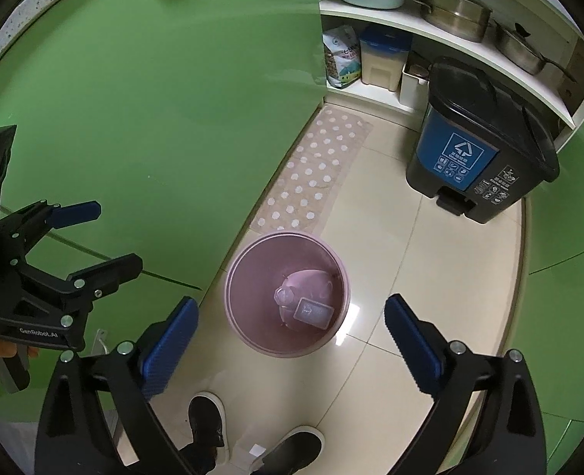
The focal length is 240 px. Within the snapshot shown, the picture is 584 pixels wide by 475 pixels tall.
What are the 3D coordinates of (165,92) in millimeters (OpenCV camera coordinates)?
(-183, -208, 259)

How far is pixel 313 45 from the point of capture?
54.7 centimetres

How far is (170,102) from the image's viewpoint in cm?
27.8

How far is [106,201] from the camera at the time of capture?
0.252 meters

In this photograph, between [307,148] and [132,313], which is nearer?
[132,313]

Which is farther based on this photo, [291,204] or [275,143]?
[291,204]

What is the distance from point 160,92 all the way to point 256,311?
0.434 metres

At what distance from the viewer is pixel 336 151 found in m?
0.789

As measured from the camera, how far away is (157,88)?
0.244 m

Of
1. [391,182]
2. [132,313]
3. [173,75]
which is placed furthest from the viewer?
[391,182]

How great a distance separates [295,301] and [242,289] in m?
0.154

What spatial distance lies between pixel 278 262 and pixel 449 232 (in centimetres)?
55.5

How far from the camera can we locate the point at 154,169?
315mm

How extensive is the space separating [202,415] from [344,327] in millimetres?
506

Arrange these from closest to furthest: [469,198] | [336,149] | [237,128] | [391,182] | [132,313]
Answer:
[132,313] < [237,128] < [469,198] < [391,182] < [336,149]

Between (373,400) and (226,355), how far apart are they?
444mm

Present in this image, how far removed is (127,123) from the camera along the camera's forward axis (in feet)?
0.757

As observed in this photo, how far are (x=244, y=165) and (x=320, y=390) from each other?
2.055 feet

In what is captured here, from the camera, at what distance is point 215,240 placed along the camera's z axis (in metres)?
0.577

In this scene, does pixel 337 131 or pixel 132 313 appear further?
pixel 337 131

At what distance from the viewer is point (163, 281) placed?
0.438m

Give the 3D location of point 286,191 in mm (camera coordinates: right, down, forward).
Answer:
(-19, -149, 763)

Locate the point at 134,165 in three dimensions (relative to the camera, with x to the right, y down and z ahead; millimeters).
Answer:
(-227, -102, 275)
